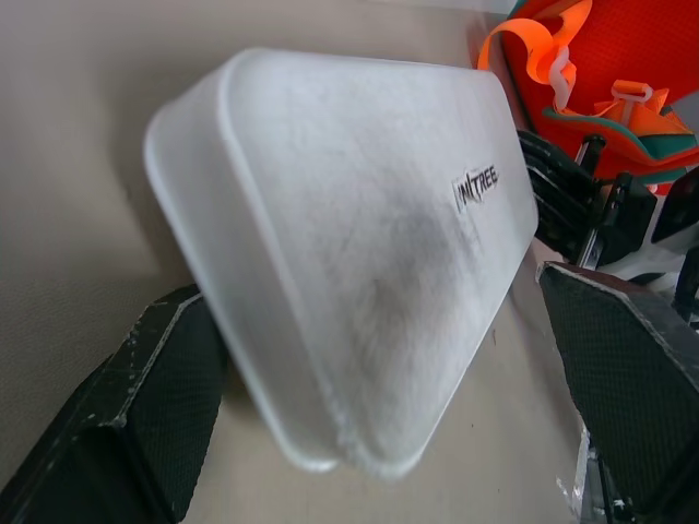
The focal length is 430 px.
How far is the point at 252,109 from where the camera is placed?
6.9cm

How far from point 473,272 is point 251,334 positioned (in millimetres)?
74

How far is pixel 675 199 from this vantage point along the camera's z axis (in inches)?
8.77

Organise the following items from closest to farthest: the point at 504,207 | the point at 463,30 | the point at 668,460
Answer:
the point at 668,460 < the point at 504,207 < the point at 463,30

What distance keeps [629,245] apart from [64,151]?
263 millimetres

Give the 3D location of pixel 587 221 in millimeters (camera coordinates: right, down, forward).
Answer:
(138, -25, 247)

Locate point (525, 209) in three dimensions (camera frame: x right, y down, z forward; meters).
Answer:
(0.080, -0.025, 0.196)

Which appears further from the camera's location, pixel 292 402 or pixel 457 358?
pixel 457 358

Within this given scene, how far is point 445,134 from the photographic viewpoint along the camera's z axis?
0.427ft

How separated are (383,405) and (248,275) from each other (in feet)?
0.110

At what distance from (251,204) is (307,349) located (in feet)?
0.082

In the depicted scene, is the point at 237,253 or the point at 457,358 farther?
the point at 457,358

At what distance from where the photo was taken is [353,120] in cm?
9.2

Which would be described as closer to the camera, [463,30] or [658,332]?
[658,332]

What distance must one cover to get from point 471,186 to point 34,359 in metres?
0.122

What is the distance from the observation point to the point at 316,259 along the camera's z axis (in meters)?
0.072

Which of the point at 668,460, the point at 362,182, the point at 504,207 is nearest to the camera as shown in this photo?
the point at 668,460

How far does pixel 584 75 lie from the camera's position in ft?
1.025

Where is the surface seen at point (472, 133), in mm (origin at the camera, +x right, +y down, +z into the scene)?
(43, -46, 152)

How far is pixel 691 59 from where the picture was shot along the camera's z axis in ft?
0.913

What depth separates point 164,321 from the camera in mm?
68

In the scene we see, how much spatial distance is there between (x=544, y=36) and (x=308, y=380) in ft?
0.983

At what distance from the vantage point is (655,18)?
275mm
